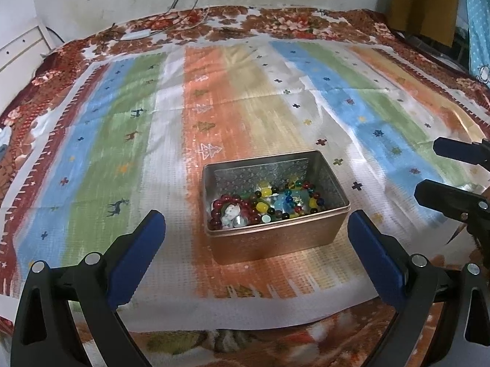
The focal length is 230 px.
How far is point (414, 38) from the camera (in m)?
0.959
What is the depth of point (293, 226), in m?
0.195
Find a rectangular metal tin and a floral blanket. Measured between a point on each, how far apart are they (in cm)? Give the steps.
Rectangular metal tin: pixel (282, 240), depth ≈ 20.9 cm
Floral blanket: pixel (289, 25), depth ≈ 94.3 cm
Gap in the image plane ≈ 68.8 cm
Depth gap = 94.3 - 20.9 = 73.4 cm
Straight-line distance = √(gap in the image plane² + depth gap²) = √(68.8² + 73.4²) = 100.6 cm
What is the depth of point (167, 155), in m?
0.346
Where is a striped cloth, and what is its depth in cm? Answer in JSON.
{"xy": [252, 113], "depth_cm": 44.3}
